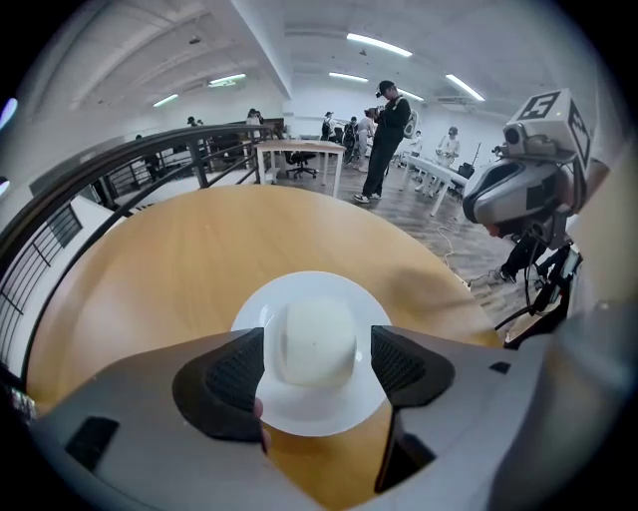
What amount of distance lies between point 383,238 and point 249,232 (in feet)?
0.770

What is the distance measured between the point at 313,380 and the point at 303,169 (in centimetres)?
355.1

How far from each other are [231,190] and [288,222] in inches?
9.91

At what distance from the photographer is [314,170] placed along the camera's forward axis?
3.100 meters

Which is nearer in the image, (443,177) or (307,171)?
(443,177)

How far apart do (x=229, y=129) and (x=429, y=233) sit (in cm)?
263.5

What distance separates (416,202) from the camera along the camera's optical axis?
8.496ft

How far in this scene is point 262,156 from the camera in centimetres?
145.7

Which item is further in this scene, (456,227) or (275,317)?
(456,227)

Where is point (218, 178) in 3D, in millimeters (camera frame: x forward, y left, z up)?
(1048, 853, 643)

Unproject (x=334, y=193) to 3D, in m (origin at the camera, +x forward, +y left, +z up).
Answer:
(1.839, -0.183, 0.785)

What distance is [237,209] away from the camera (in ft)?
0.960

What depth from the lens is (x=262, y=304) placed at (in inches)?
5.58

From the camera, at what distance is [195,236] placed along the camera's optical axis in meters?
0.219

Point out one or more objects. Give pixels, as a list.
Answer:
- plate [329, 408]

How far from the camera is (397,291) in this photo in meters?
0.178

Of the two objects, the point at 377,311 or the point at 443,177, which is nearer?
the point at 377,311

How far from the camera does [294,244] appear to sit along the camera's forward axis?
0.226 m
